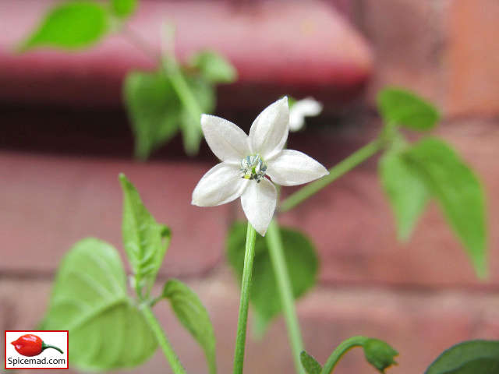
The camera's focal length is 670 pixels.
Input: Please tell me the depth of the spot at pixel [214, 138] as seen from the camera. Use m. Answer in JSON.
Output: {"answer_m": 0.097}
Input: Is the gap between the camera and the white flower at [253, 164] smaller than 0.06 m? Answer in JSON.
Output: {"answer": false}
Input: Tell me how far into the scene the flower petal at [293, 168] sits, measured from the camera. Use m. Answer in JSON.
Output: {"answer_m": 0.096}
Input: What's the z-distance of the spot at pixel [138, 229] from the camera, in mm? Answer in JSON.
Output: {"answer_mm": 110}
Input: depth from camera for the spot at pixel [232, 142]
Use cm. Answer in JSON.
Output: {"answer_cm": 9.8}
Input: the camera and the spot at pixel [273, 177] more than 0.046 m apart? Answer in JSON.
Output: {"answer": true}
